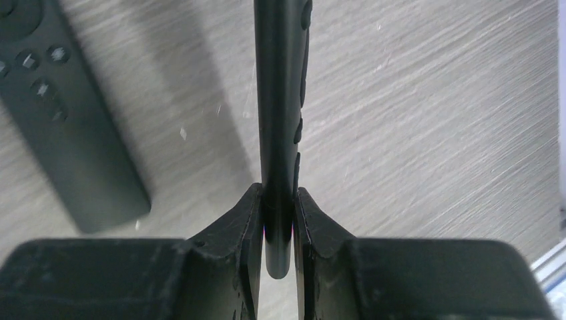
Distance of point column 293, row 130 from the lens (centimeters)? 9.5 cm.
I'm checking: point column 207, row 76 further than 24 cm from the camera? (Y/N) N.
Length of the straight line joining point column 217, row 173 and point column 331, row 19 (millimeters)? 122 mm.
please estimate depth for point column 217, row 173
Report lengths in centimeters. 18.5 cm.
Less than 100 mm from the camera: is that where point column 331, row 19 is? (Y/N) N.
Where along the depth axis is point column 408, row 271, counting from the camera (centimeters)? 3.2 cm.
